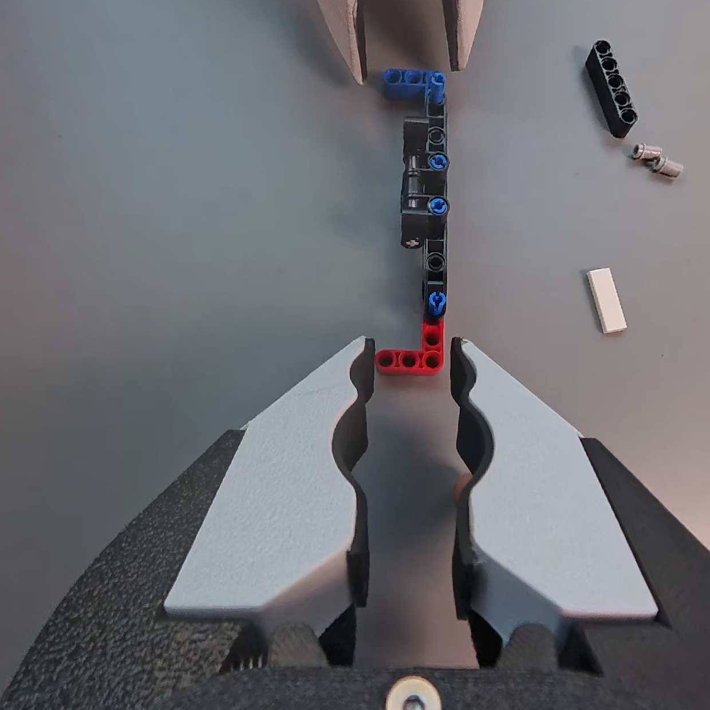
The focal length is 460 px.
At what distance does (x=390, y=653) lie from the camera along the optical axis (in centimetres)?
13.9

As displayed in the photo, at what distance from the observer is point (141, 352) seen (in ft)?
0.567

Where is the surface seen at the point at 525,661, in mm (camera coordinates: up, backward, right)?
(-38, -52, 21)

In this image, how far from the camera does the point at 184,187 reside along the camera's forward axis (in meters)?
0.188

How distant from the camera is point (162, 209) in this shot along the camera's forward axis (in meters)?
0.186

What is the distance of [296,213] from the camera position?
0.597 ft

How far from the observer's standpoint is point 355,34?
171 mm

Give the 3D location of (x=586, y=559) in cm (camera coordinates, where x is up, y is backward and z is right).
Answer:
(-3.1, -6.3, 3.5)

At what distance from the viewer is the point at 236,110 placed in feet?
0.641

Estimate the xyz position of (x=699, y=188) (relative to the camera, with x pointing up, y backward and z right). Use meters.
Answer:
(0.066, -0.171, 0.139)

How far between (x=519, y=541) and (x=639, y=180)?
0.557ft

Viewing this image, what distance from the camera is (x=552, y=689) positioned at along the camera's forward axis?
0.046 meters

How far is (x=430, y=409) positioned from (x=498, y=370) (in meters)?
0.050

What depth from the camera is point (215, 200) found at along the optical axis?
0.186 metres
